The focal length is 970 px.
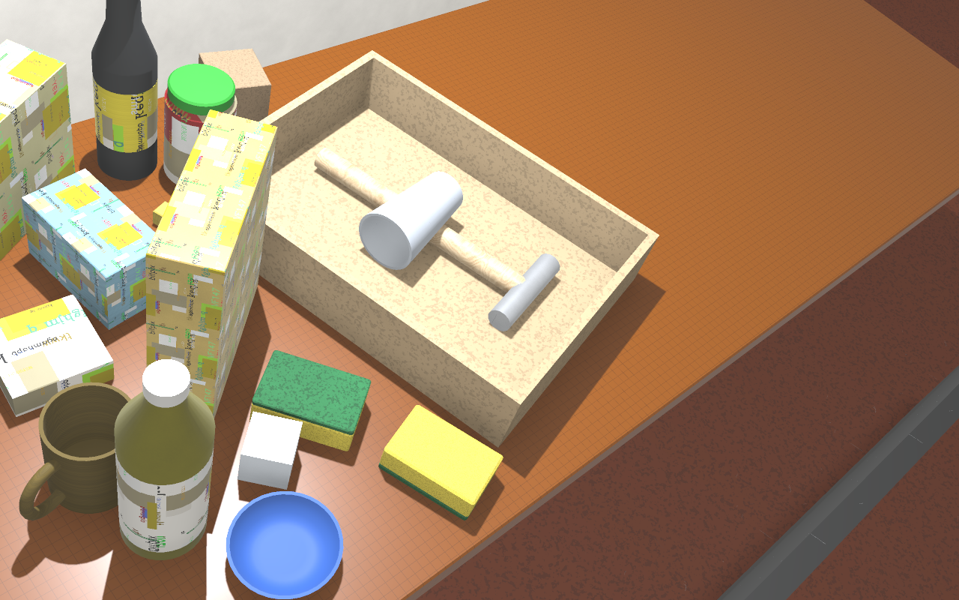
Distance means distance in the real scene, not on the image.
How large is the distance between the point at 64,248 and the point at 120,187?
6.22 inches

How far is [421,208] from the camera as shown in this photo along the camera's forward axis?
1.00 metres

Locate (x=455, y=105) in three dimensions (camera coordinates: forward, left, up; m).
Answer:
(1.110, 0.028, 0.223)

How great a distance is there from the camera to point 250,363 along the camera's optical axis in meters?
0.91

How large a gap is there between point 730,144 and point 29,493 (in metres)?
0.98

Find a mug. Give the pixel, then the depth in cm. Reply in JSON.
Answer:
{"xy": [79, 435], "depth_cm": 80.5}

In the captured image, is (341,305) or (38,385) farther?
(341,305)

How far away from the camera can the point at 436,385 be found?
919 mm

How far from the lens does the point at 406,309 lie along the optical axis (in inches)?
39.18

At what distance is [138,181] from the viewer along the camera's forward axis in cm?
101.7

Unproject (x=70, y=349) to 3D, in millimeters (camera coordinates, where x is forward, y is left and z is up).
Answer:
(837, 354, -43)

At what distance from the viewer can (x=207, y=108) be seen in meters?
0.94

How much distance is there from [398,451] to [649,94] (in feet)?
2.38

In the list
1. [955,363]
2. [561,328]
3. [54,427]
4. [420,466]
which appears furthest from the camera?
[955,363]

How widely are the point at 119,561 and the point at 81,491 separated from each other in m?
0.06

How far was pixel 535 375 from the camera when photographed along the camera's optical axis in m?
0.89

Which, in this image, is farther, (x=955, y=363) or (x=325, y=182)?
(x=955, y=363)

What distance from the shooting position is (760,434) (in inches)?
71.40
